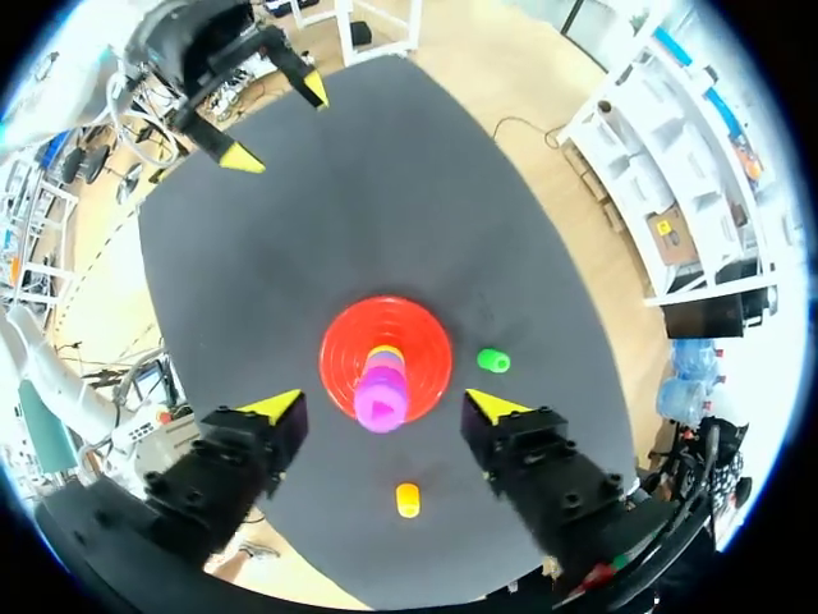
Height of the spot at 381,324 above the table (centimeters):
2
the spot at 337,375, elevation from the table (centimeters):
2
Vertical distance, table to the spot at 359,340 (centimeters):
2
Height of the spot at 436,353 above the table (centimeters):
2
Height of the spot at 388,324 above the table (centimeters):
2
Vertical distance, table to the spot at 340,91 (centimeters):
0
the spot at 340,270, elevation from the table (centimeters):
0
